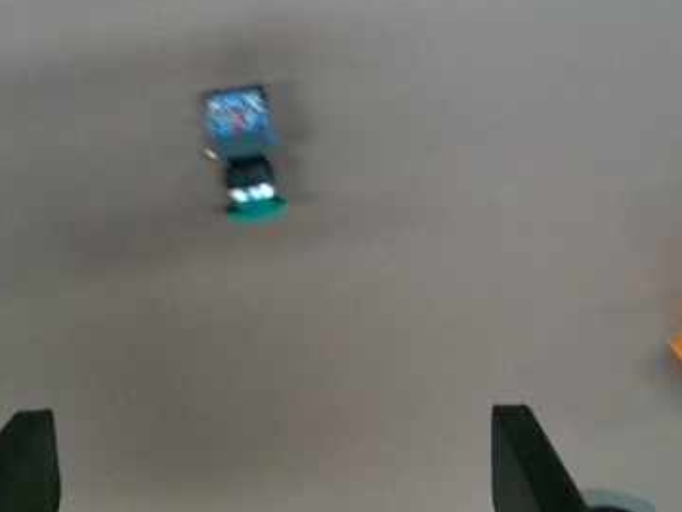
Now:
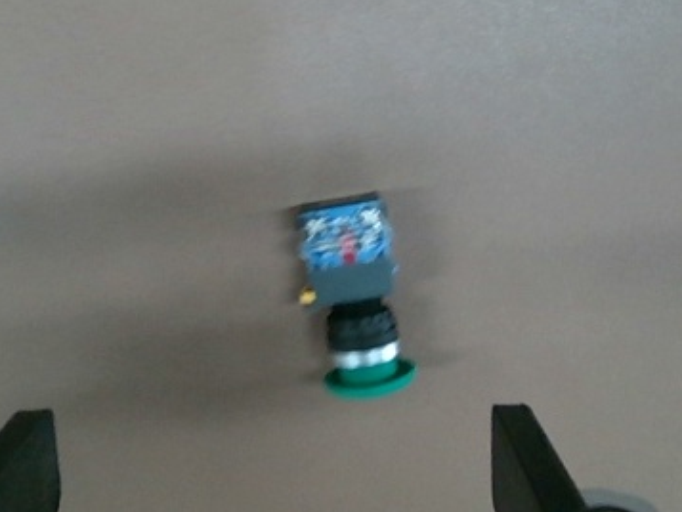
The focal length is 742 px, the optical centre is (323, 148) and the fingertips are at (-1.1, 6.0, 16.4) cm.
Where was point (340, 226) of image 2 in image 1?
[233, 107]
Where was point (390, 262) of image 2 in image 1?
[269, 132]
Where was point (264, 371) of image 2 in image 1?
[182, 203]
